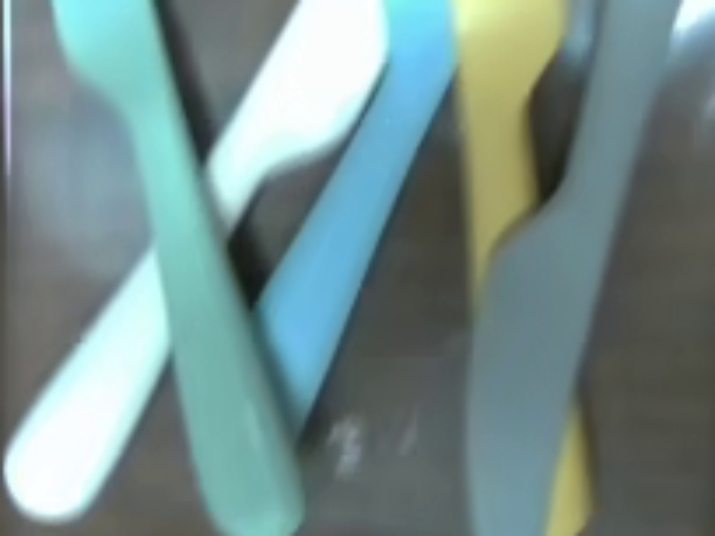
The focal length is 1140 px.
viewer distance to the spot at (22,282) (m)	0.26
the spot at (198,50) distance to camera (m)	0.24
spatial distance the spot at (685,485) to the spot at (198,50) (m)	0.14
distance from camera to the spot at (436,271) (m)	0.24
